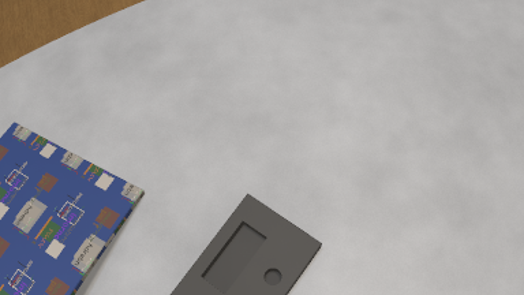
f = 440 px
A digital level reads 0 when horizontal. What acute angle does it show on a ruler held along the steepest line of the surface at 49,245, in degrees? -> 11
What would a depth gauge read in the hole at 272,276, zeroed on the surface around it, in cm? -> 0.9
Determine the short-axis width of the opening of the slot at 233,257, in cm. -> 1.6
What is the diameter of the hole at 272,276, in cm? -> 0.9
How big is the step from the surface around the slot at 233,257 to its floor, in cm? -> 0.7
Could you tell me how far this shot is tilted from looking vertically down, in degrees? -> 25
